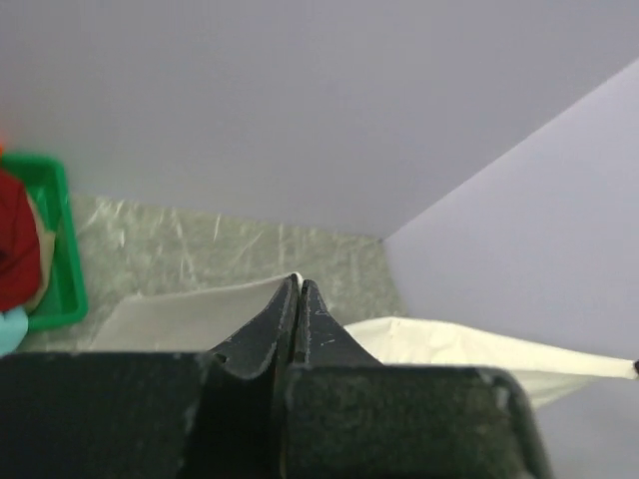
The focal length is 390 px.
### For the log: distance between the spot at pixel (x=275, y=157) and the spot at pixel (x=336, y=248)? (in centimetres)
about 34.0 cm

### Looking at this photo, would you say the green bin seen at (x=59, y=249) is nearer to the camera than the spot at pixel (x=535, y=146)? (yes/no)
yes

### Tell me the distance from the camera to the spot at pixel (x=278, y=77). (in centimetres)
about 53.9 cm

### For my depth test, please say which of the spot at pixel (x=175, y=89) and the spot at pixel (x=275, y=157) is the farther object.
the spot at pixel (x=275, y=157)

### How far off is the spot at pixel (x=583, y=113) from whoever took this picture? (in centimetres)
about 75.7 cm

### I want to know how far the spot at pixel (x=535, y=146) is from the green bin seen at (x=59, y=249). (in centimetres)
about 88.9 cm

